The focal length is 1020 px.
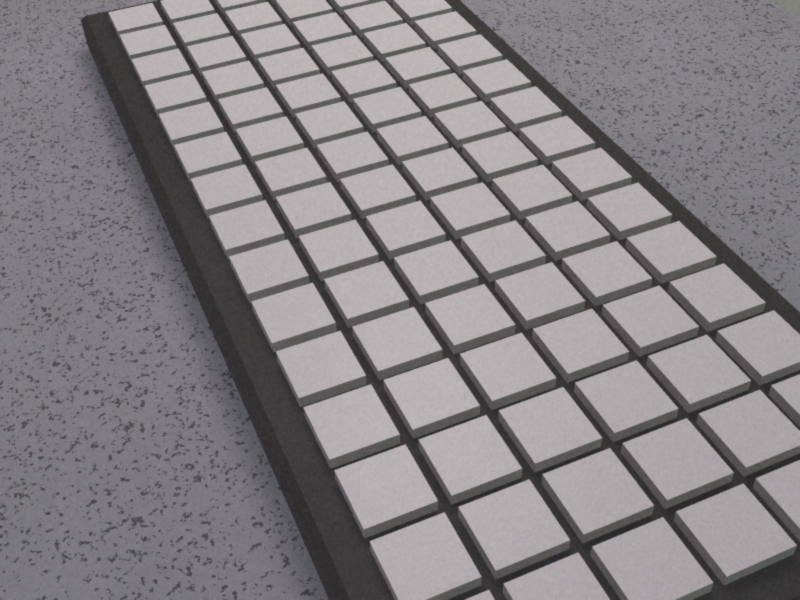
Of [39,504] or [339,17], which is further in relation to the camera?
[339,17]

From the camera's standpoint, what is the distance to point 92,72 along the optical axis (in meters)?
0.368

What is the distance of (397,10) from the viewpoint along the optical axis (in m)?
0.364

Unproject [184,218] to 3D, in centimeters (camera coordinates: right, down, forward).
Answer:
(-5.9, -2.2, 27.8)

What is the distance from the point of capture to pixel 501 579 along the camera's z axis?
0.630ft

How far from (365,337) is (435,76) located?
122mm

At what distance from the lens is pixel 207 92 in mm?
327

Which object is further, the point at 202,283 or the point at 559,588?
the point at 202,283

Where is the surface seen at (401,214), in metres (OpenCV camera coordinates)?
(0.000, -0.023, 0.271)

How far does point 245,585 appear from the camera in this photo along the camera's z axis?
209 millimetres

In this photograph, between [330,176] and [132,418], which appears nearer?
[132,418]

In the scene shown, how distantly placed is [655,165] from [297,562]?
17.2 cm

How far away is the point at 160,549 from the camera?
0.216 meters

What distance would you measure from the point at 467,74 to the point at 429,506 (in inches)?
6.58

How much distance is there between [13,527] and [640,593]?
0.437 ft

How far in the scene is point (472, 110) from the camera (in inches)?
12.14

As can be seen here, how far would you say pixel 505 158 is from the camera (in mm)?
289

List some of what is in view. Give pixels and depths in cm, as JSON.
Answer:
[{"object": "keyboard", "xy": [462, 309], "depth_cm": 24.3}]
